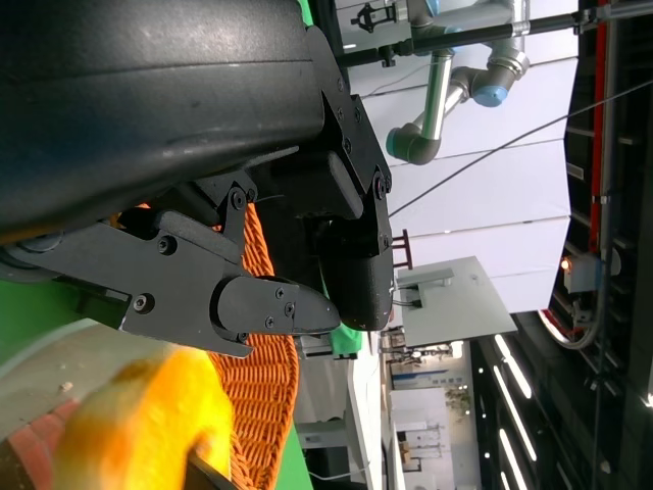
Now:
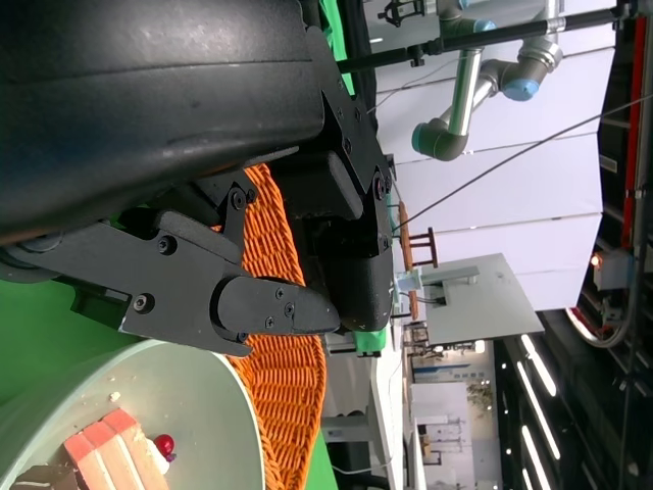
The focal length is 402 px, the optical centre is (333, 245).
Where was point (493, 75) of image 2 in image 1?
[464, 81]
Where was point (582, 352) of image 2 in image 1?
[554, 354]
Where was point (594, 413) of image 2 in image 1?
[567, 414]
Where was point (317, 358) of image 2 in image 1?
[289, 355]
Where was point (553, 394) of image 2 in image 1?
[528, 396]
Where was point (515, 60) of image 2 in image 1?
[485, 68]
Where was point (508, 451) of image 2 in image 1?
[487, 455]
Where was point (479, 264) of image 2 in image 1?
[453, 267]
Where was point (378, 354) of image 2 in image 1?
[354, 356]
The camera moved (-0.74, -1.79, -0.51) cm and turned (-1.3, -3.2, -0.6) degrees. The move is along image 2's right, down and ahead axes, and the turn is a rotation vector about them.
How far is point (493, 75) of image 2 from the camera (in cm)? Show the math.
Match in image 1: (464, 81)
Lens distortion: small
With the camera's turn undone = (464, 81) rotated by (1.3, 3.2, 0.6) degrees = (493, 68)
Shift in y = 68 - 75 = -7 px, too small to triangulate
Depth by eye ≈ 145.1 cm
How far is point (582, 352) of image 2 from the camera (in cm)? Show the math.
Match in image 1: (554, 354)
Lens distortion: small
With the camera's turn undone = (554, 354) rotated by (1.3, 3.2, 0.6) degrees = (582, 350)
Shift in y = 350 - 352 = -2 px, too small to triangulate
Depth by eye ≈ 493.1 cm
